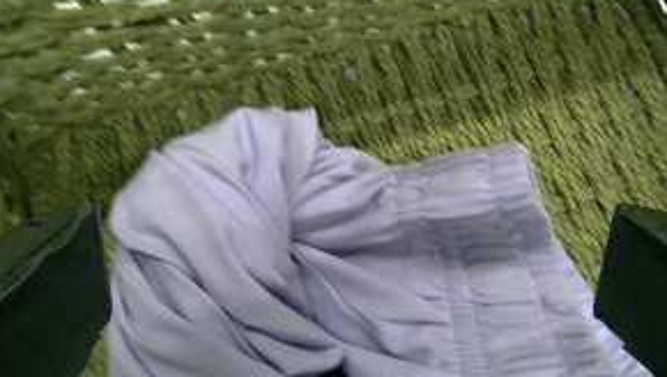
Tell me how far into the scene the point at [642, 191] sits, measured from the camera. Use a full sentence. In this image, the depth of the point at [642, 191] is roughly 7.3 inches.
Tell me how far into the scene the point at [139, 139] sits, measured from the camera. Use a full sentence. In this image, the depth of the point at [139, 139] is roughly 7.5 inches.
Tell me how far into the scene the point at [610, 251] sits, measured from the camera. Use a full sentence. In this image, the depth of the point at [610, 251] is roughly 3.5 inches.
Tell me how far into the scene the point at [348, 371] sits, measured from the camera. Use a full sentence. In this image, the depth of the point at [348, 371] is roughly 5.5 inches.
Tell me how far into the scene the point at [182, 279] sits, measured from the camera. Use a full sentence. In this image, the depth of the point at [182, 279] is roughly 4.8 inches.
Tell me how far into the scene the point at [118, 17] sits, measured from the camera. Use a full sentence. In this image, the depth of the point at [118, 17] is roughly 5.6 inches.
